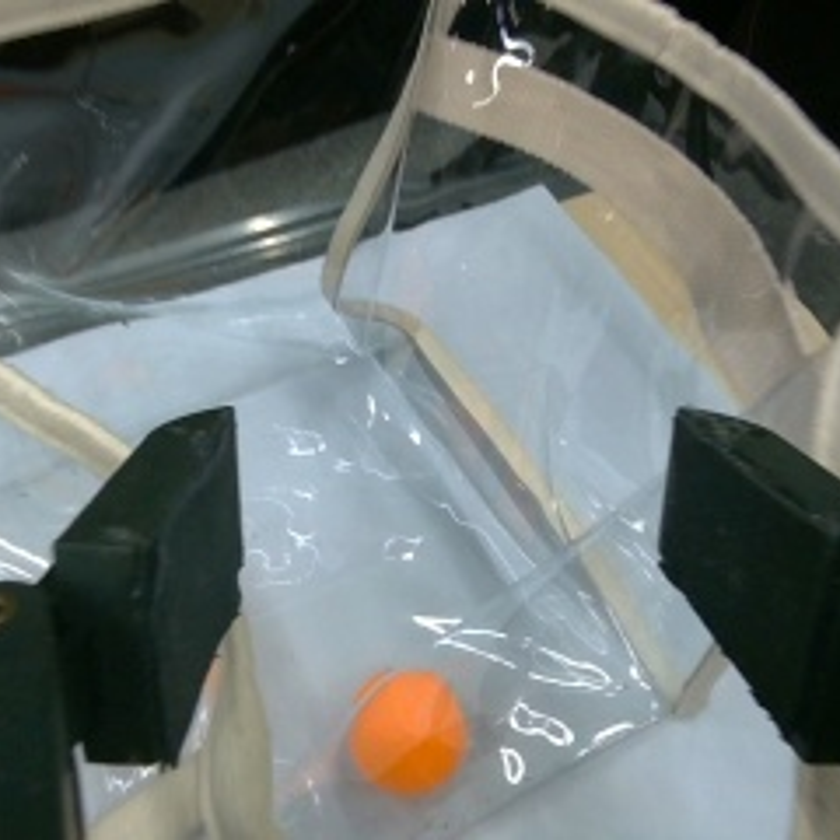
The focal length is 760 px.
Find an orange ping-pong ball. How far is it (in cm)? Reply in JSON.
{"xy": [411, 729], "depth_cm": 24.3}
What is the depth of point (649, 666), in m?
0.287
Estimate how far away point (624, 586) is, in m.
0.304
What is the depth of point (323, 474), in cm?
33.2
